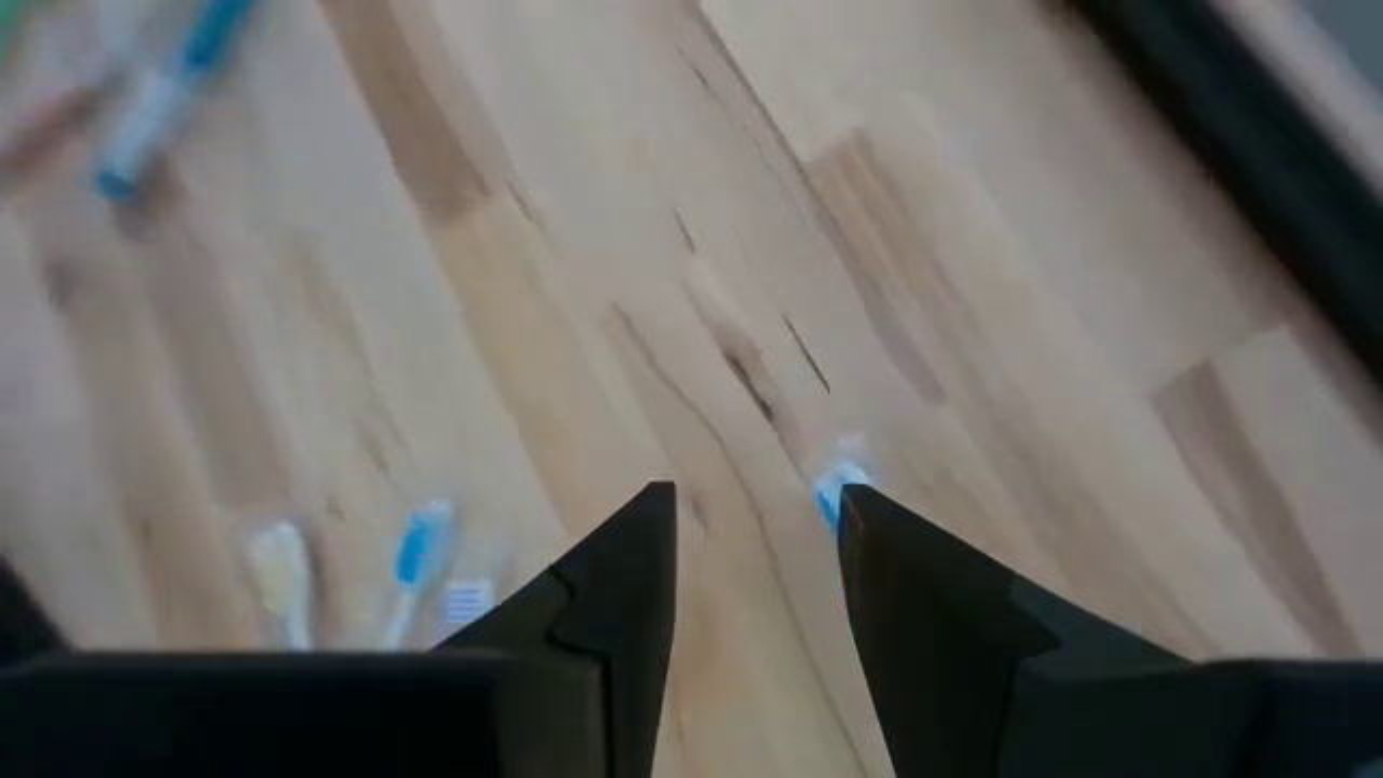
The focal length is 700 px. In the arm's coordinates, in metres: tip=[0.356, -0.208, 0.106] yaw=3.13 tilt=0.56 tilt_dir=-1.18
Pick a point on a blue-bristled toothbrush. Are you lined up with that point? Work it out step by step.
Blue-bristled toothbrush: at (145, 130)
Going straight down, the gripper lands at: (814, 505)
Gap right in the picture: about -0.293 m
Gap up in the picture: about 0.163 m
Picture right, in the arm's axes = (cos(yaw), sin(yaw)) = (cos(3.13), sin(3.13)) = (-1.000, 0.012)
Picture up, in the arm's axes = (-sin(yaw), cos(yaw)) = (-0.012, -1.000)
Move = gap right * picture right + gap up * picture up = -0.293 * (-1.000, 0.012) + 0.163 * (-0.012, -1.000) = (0.291, -0.167) m
Goal = tip + move = (0.356, -0.208) + (0.291, -0.167) = (0.647, -0.375) m
Length of the move = sqrt(0.291^2 + (-0.167)^2) = 0.336 m
Lined up (within 0.02 m)? 0.336 >= 0.02, so no
